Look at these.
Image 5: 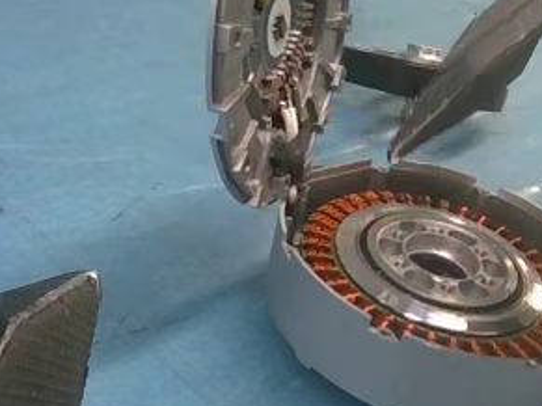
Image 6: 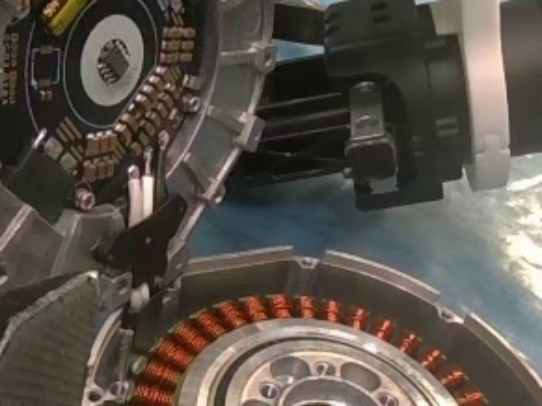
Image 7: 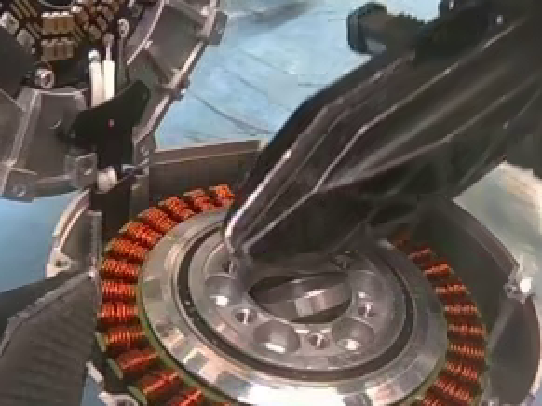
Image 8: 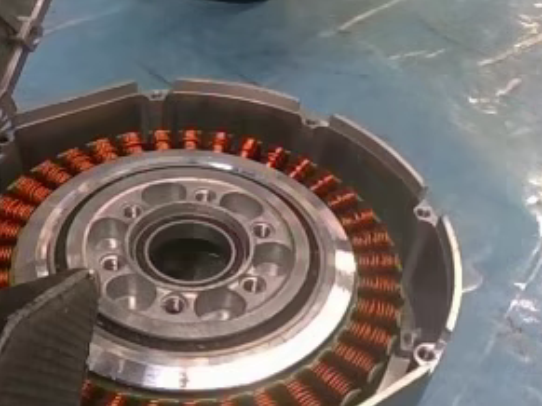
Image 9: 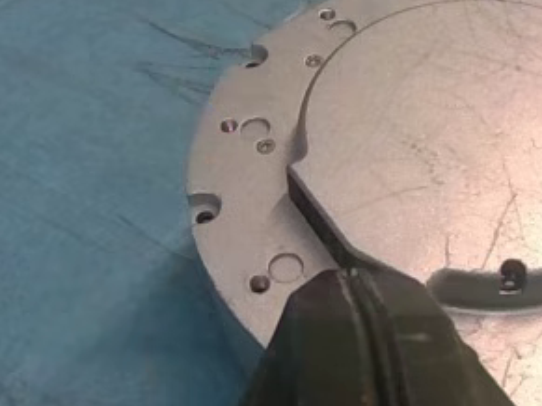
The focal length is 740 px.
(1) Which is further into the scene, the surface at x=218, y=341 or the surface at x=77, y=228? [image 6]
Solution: the surface at x=218, y=341
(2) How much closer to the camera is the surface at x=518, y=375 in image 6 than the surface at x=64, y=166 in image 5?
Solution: 103 millimetres
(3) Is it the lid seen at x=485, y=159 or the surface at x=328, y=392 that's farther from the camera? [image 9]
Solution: the lid seen at x=485, y=159
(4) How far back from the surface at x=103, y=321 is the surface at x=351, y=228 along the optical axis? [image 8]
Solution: 27 millimetres
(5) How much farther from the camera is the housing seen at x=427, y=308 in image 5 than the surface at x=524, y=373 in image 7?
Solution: 51 millimetres
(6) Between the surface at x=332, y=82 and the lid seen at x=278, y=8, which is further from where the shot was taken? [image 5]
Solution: the surface at x=332, y=82
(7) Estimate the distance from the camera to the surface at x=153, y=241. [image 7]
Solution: 148 millimetres
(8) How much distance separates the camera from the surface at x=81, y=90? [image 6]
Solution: 121 millimetres
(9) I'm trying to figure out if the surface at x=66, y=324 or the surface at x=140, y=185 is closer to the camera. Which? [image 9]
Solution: the surface at x=66, y=324
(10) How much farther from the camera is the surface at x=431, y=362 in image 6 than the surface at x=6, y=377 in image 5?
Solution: 83 millimetres
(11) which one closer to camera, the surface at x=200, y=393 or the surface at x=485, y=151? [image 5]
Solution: the surface at x=200, y=393
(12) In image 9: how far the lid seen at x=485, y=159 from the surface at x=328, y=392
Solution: 60 millimetres
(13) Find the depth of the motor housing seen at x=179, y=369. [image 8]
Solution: 113 millimetres
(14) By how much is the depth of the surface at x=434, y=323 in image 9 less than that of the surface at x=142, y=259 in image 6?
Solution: 61 millimetres
